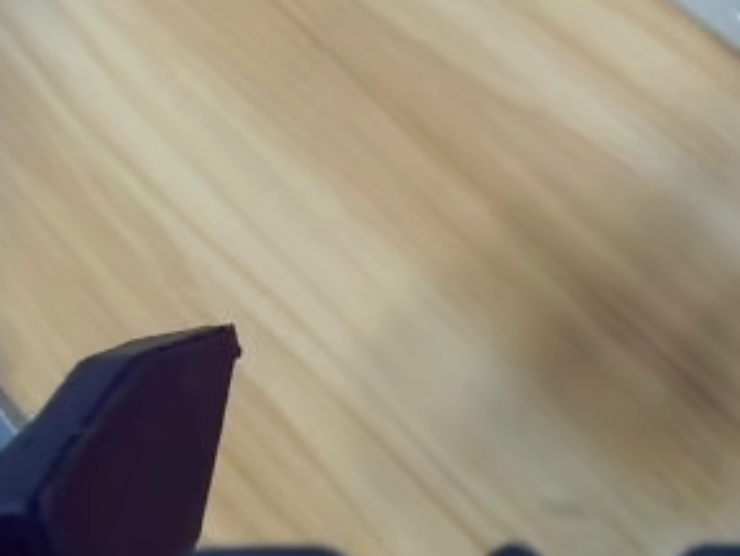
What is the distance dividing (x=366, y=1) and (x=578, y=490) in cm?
19.6

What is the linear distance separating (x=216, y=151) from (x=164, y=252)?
0.138 feet

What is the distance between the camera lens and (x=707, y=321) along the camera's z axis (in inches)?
9.13

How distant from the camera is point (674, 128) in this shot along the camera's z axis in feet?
0.83

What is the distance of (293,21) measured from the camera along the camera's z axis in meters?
0.31

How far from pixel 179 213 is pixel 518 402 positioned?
0.477 feet

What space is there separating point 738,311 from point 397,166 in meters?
0.13

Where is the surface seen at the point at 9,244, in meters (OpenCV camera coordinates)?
(-0.135, -0.011, 0.325)

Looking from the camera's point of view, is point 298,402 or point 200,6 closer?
point 298,402

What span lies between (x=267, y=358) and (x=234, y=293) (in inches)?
1.09

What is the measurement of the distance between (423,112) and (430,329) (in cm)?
8.0

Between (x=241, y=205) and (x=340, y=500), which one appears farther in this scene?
(x=241, y=205)

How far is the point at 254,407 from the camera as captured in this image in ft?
0.90

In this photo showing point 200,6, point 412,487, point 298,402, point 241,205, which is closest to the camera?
point 412,487

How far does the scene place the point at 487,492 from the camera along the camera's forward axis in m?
0.24

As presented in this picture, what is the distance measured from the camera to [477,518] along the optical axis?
0.24 metres

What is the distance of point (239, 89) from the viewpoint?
1.024ft

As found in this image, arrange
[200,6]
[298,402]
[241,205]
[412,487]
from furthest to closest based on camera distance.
[200,6] → [241,205] → [298,402] → [412,487]

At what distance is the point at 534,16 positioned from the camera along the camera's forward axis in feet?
0.93

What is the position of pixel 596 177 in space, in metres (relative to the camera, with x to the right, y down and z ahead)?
(0.076, -0.035, 0.258)

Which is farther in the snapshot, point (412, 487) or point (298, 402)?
point (298, 402)

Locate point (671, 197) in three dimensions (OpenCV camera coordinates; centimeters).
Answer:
(9.9, -2.8, 24.8)

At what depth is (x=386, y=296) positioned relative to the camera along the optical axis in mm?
269
